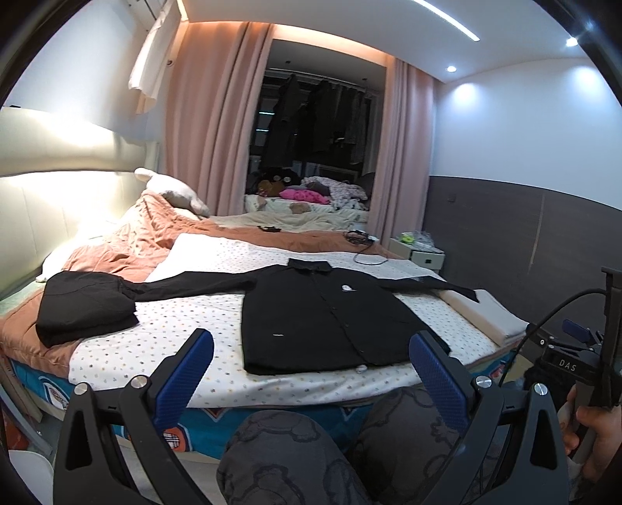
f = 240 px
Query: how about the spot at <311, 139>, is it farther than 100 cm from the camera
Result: yes
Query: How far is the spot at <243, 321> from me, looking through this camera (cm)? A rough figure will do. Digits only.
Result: 52
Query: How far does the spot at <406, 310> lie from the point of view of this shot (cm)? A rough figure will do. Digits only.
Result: 69
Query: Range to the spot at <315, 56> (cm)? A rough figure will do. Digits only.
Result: 175
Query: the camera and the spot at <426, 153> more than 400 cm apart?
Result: no
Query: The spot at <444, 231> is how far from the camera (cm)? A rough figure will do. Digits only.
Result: 201
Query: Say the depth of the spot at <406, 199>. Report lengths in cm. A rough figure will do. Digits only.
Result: 210
